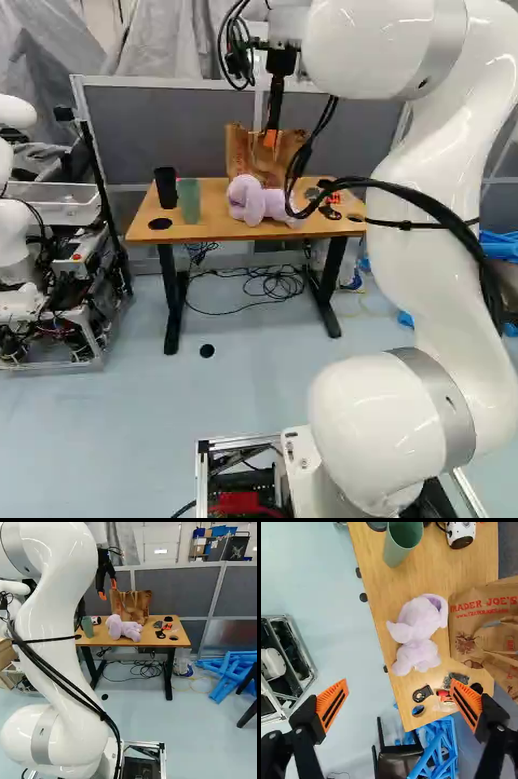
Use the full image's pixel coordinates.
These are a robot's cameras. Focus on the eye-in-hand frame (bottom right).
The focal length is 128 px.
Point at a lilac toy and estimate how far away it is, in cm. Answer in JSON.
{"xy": [419, 632], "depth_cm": 38.0}
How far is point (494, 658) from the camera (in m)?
0.461
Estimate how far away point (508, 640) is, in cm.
39.8
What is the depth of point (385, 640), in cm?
50.7
